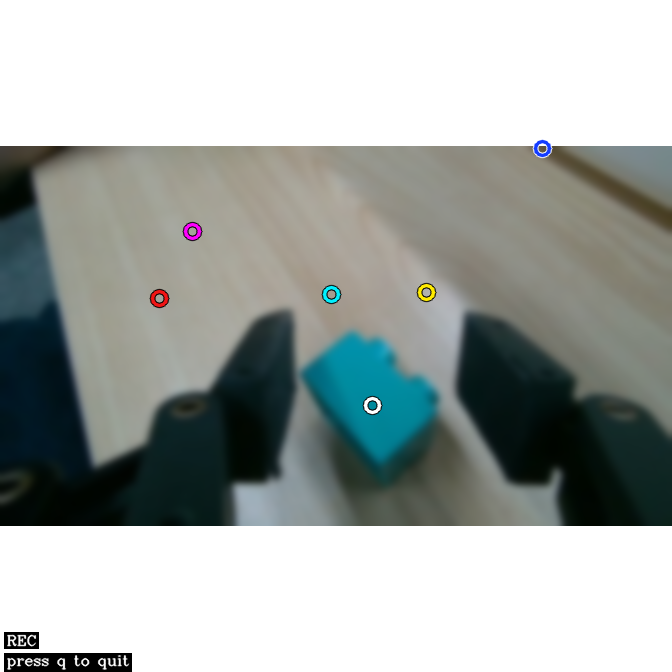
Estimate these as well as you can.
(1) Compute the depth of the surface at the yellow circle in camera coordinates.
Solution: From the viewpoint of this photo, the surface at the yellow circle is 0.144 meters away.
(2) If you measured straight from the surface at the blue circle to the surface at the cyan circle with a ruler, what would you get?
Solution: Measured in 3D, the distance from the surface at the blue circle to the surface at the cyan circle is 0.124 meters.
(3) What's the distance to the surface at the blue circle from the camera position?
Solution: Relative to the camera, the surface at the blue circle sits at a depth of 0.175 meters.
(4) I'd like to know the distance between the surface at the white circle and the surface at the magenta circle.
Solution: The 3D distance between the surface at the white circle and the surface at the magenta circle comes to 0.137 meters.
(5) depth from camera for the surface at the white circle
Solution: The distance between the lens and the surface at the white circle is 0.093 meters.
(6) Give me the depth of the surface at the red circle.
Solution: The distance between the lens and the surface at the red circle is 0.165 meters.
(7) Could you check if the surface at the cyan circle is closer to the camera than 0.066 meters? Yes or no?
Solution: No.
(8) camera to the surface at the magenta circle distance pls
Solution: The camera's distance to the surface at the magenta circle comes out to 0.184 meters.
